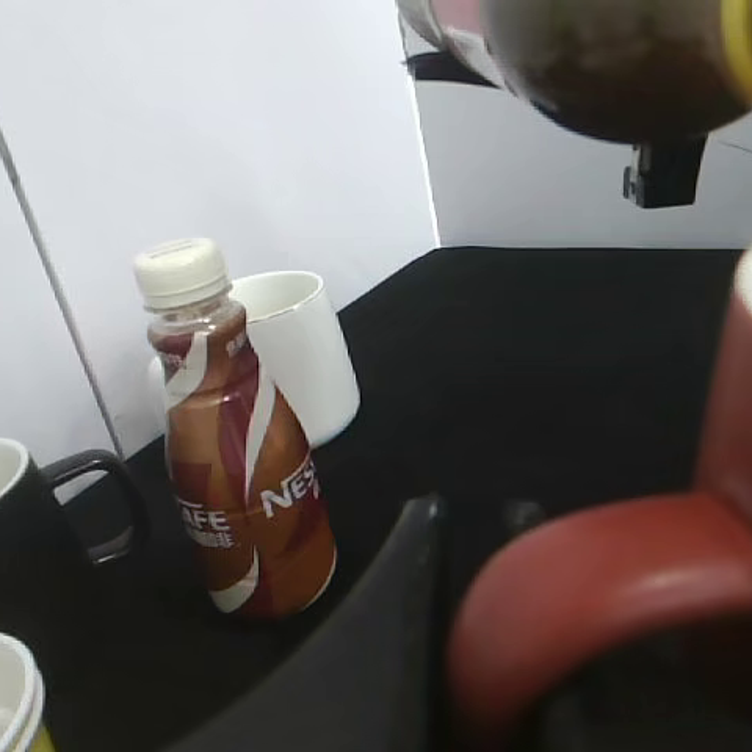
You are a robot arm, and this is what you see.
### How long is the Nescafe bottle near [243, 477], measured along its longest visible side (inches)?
about 6.4 inches

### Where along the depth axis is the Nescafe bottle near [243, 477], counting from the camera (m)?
about 0.308 meters

